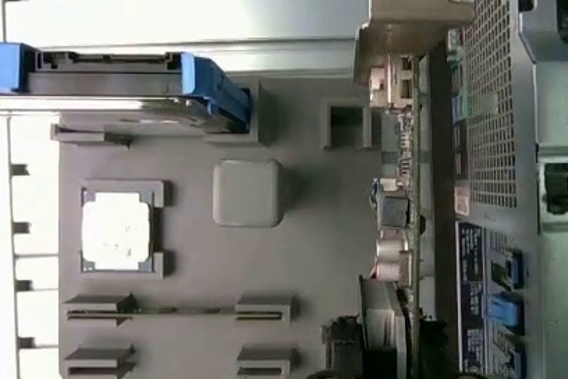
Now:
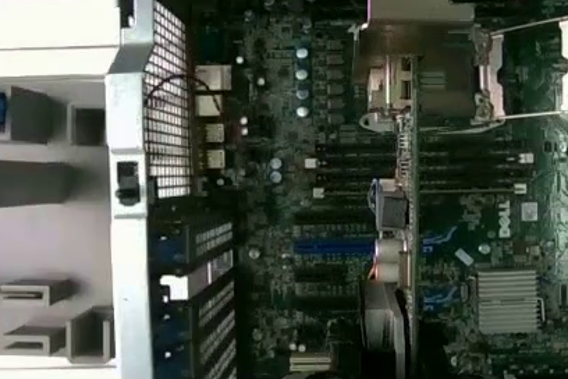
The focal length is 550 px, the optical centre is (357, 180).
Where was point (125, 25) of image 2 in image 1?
[527, 8]
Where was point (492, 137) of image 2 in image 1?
out of view
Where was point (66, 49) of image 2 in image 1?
[287, 42]
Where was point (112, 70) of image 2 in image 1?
[536, 59]
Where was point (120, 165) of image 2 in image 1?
[547, 167]
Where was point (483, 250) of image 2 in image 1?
out of view
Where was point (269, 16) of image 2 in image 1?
hidden
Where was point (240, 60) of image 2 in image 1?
hidden
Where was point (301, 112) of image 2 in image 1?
hidden
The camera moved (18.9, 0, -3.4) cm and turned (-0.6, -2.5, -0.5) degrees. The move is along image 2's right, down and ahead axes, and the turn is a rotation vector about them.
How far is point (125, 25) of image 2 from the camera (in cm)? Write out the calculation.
In image 1: (527, 8)
Lens distortion: small
Without the rotation = (527, 8) rotated by (0.6, 2.5, 0.5) degrees = (556, 1)
Parallax in x = 556 − 125 = 431 px
Pixels from centre = 556 − 357 = 199 px
Depth = (focal length × move right − pixels from centre × move ahead) ÷ parallax = (550 × 18.9 − 199 × (-3.4)) ÷ 431 = (10395 − (-676.6)) ÷ 431 = 11071.6 ÷ 431 = 25.7 cm
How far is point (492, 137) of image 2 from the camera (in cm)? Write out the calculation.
In image 1: out of view, so can't triangulate
Estimated depth ≈ 38.7 cm
